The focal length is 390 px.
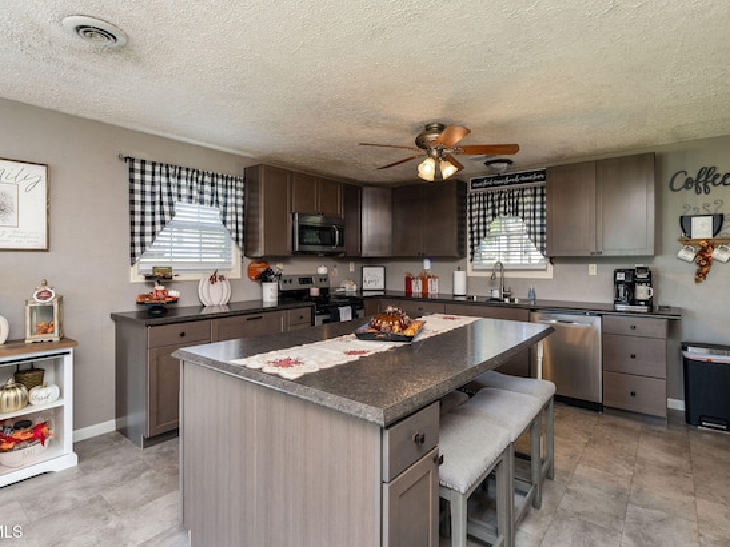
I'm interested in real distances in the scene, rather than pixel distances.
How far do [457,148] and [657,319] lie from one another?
2.18 m

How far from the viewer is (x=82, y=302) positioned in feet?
9.82

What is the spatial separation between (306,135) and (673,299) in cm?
356

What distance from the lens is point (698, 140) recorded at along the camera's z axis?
10.9 ft

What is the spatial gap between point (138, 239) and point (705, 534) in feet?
13.3

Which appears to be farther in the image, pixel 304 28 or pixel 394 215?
pixel 394 215

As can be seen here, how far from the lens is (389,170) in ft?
14.8

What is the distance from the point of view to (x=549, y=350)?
3560mm

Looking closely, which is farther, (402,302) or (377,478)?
(402,302)

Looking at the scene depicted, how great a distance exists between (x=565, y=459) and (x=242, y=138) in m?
3.50

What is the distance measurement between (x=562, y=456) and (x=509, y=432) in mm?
1322

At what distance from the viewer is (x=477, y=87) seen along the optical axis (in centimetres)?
237

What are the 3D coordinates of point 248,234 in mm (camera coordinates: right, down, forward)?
(-1161, -397, 4010)

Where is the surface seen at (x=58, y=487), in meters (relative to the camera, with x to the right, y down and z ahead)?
(-1.78, 1.24, 2.36)

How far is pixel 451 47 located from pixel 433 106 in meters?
0.70

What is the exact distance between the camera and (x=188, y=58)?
2.11m

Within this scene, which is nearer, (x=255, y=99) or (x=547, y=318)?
(x=255, y=99)

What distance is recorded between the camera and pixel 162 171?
3.38 metres

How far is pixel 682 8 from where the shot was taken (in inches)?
63.8

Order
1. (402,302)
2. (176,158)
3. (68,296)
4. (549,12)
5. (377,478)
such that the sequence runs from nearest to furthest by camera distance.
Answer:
(377,478)
(549,12)
(68,296)
(176,158)
(402,302)

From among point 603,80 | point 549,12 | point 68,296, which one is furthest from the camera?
point 68,296

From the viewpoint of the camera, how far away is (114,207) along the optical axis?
3158 millimetres

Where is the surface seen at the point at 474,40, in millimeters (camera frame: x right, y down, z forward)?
(534, -1130, 1890)
